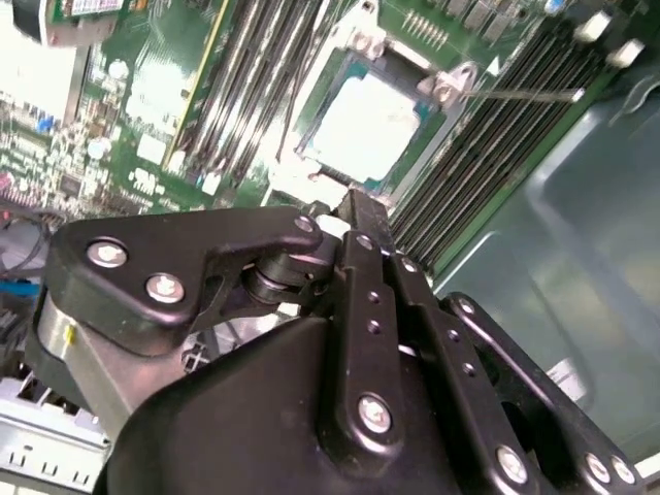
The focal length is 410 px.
Q: How far from the camera would you say the spot at column 107, row 344 is in cm?
A: approx. 7.0cm
Q: How far off is the spot at column 32, row 167 from whoever took this picture in cm?
A: approx. 23.2cm
Q: The spot at column 570, row 314 vs the spot at column 180, row 286: is the first one nearer the camera?
A: nope
Q: Distance from the spot at column 180, row 286 to the spot at column 32, row 167 in cm?
A: approx. 21.8cm
Q: What is the Euclidean distance between the spot at column 328, row 29 and the spot at column 293, row 414 in cm?
A: approx. 17.6cm
Q: The spot at column 293, row 414 or the spot at column 276, row 26: which one is farther away from the camera?
A: the spot at column 276, row 26
